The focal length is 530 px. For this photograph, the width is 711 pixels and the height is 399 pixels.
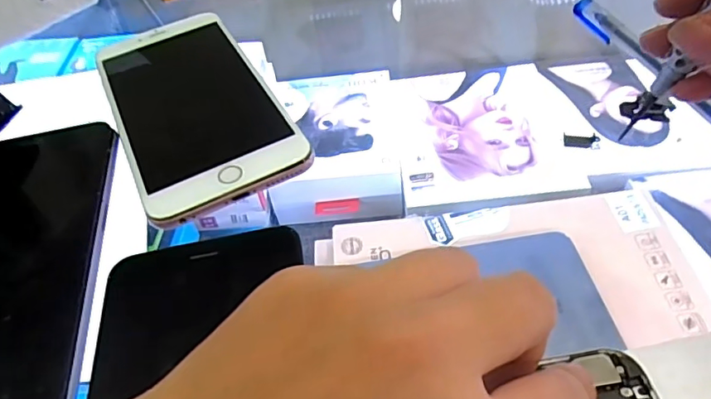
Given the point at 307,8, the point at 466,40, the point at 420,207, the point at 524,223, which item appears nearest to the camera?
the point at 524,223

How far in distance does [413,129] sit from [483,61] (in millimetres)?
155

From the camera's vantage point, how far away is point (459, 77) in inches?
24.87

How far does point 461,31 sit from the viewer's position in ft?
2.29

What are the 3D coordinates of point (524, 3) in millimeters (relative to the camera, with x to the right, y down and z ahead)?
(231, -267, 715)

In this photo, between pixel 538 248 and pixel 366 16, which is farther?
pixel 366 16

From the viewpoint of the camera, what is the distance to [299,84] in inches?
24.69

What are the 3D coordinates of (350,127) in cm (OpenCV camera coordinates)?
(-0.6, -7.8, 56.8)

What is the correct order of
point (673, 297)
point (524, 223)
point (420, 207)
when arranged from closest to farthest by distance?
point (673, 297) → point (524, 223) → point (420, 207)

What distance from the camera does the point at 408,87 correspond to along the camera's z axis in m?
0.62

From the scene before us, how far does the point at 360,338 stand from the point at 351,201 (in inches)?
17.42

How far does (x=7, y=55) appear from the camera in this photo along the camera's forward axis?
1.850 ft

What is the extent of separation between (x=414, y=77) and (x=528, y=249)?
28.1cm

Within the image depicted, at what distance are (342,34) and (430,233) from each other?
1.192 ft

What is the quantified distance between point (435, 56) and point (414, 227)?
0.29 m

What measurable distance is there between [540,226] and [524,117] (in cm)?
17.2

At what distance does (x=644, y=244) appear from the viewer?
0.42m

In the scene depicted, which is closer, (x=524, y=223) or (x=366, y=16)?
(x=524, y=223)

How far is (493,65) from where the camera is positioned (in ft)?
2.09

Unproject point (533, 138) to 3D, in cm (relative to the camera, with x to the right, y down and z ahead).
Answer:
(18.6, -6.4, 55.1)

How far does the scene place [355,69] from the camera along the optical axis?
25.66 inches

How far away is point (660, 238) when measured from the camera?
16.71 inches

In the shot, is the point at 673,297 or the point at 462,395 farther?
the point at 673,297
